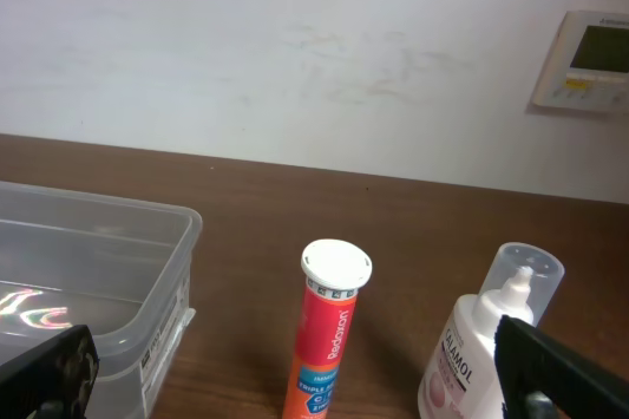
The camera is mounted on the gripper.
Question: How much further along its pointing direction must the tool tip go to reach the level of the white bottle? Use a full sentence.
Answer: Along the tool axis, the white bottle sits beyond the tool tip by 8.4 cm.

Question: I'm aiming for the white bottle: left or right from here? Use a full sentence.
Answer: For alignment with the white bottle, the direction of travel is right.

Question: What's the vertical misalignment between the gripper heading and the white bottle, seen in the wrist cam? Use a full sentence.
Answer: Looking through the wrist camera, the vertical separation between the gripper's forward line and the white bottle is 11.5 cm down.

